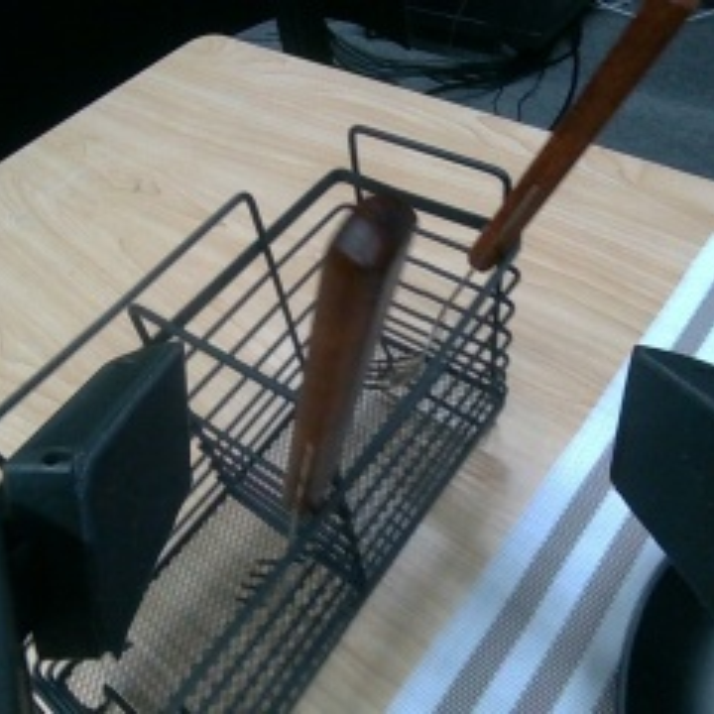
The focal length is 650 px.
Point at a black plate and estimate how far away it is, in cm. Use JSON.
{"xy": [688, 676], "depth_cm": 22.8}
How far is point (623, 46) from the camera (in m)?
0.15
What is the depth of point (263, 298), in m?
0.40
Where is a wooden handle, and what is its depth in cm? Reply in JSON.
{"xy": [364, 260], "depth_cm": 9.2}
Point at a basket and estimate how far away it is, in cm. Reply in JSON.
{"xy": [236, 557], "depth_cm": 28.6}
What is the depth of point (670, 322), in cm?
33.9
